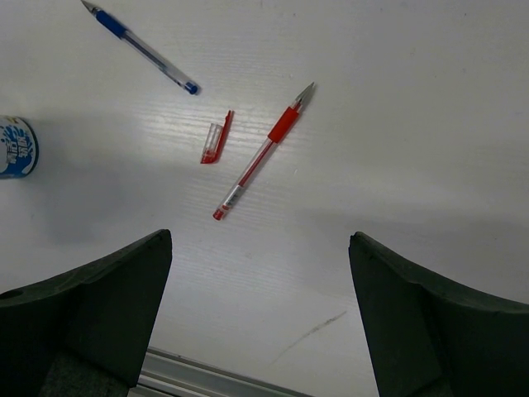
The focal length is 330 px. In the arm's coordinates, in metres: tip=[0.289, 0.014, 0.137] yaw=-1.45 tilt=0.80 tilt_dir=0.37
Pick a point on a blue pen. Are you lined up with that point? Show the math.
Blue pen: pixel (105, 18)
Going straight down, the gripper lands at: (302, 204)
Gap right in the picture ~ -0.172 m
Gap up in the picture ~ 0.160 m
Picture right, in the arm's axes = (cos(yaw), sin(yaw)) = (cos(-1.45), sin(-1.45)) = (0.121, -0.993)
Picture up, in the arm's axes = (-sin(yaw), cos(yaw)) = (0.993, 0.121)
Move = gap right * picture right + gap up * picture up = -0.172 * (0.121, -0.993) + 0.160 * (0.993, 0.121) = (0.138, 0.190) m
Goal = tip + move = (0.289, 0.014) + (0.138, 0.190) = (0.427, 0.204) m
Distance to move = sqrt(0.138**2 + 0.190**2) = 0.235 m
Lined up (within 0.02 m)? 0.235 >= 0.02, so no
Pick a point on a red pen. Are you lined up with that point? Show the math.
Red pen: pixel (293, 112)
Going straight down, the gripper lands at: (302, 204)
Gap right in the picture ~ -0.006 m
Gap up in the picture ~ 0.073 m
Picture right, in the arm's axes = (cos(yaw), sin(yaw)) = (cos(-1.45), sin(-1.45)) = (0.121, -0.993)
Picture up, in the arm's axes = (-sin(yaw), cos(yaw)) = (0.993, 0.121)
Move = gap right * picture right + gap up * picture up = -0.006 * (0.121, -0.993) + 0.073 * (0.993, 0.121) = (0.072, 0.015) m
Goal = tip + move = (0.289, 0.014) + (0.072, 0.015) = (0.361, 0.029) m
Distance to move = sqrt(0.072**2 + 0.015**2) = 0.074 m
Lined up (within 0.02 m)? 0.074 >= 0.02, so no
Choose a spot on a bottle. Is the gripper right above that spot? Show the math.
Bottle: pixel (19, 146)
Going straight down, the gripper lands at: (302, 204)
Gap right in the picture ~ -0.271 m
Gap up in the picture ~ 0.050 m
Picture right, in the arm's axes = (cos(yaw), sin(yaw)) = (cos(-1.45), sin(-1.45)) = (0.121, -0.993)
Picture up, in the arm's axes = (-sin(yaw), cos(yaw)) = (0.993, 0.121)
Move = gap right * picture right + gap up * picture up = -0.271 * (0.121, -0.993) + 0.050 * (0.993, 0.121) = (0.017, 0.275) m
Goal = tip + move = (0.289, 0.014) + (0.017, 0.275) = (0.306, 0.289) m
Distance to move = sqrt(0.017**2 + 0.275**2) = 0.276 m
Lined up (within 0.02 m)? 0.276 >= 0.02, so no
